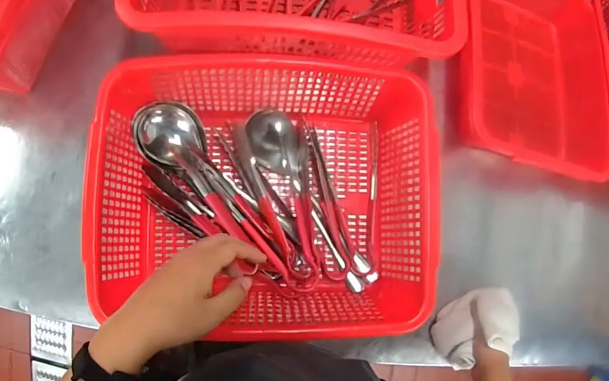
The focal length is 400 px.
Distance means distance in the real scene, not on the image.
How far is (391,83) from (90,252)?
431mm

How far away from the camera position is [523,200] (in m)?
0.657

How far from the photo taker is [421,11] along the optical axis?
584 mm

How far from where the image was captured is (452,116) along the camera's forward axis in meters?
0.653

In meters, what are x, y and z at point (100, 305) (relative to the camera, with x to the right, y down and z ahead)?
(-0.241, 0.126, 0.415)

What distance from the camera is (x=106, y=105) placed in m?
0.451

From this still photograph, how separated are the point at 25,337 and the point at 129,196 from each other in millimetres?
1235

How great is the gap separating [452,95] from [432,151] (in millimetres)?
221

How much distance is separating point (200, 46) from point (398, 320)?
1.517 feet

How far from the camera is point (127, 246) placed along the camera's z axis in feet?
1.668

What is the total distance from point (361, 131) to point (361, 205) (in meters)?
0.116

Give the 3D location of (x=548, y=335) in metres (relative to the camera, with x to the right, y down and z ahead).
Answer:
(0.467, 0.261, 0.629)

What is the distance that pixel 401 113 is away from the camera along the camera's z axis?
0.545 m

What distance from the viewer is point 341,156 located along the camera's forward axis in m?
0.606

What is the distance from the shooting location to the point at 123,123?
49.5 centimetres

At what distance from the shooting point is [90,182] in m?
0.436

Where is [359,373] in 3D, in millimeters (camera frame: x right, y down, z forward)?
(53, 175, 358)
